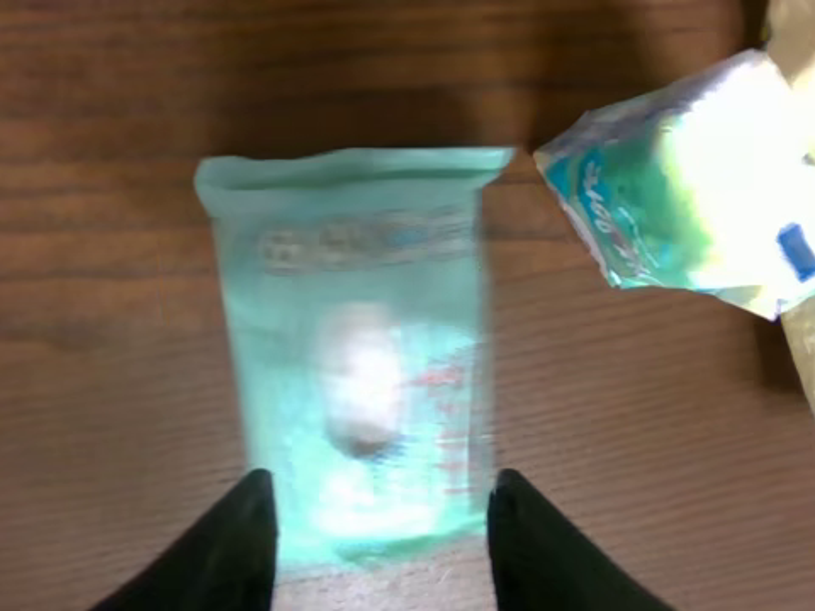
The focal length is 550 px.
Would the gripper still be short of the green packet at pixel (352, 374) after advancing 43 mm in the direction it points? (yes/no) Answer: Yes
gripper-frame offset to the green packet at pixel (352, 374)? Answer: Measured from the fingertips in the tool frame, the green packet at pixel (352, 374) lies 7 mm left, 23 mm down and 75 mm forward.
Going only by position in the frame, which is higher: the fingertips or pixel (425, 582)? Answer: The fingertips are higher in the frame.
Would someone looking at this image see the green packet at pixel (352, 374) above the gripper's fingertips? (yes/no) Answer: Yes.
